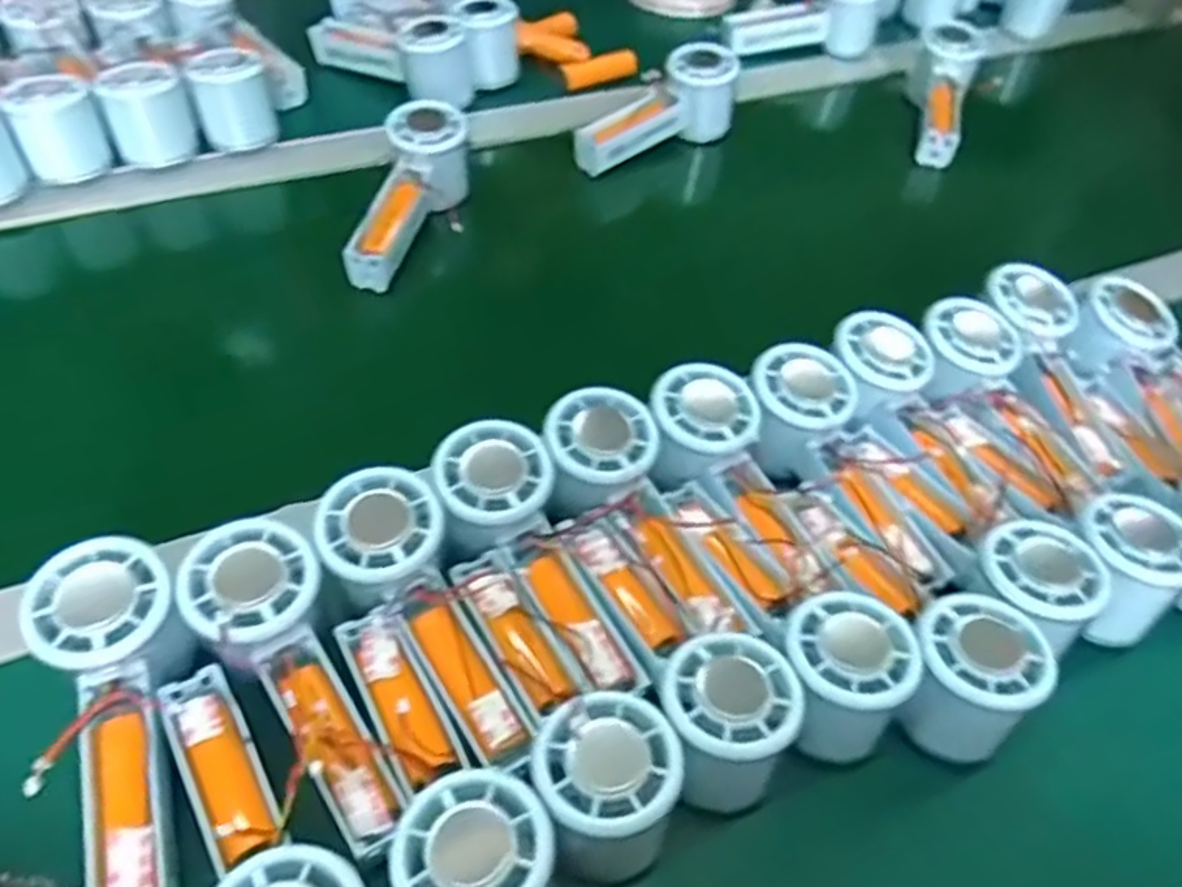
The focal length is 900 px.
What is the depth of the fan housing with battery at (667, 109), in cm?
72.6
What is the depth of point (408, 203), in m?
0.60
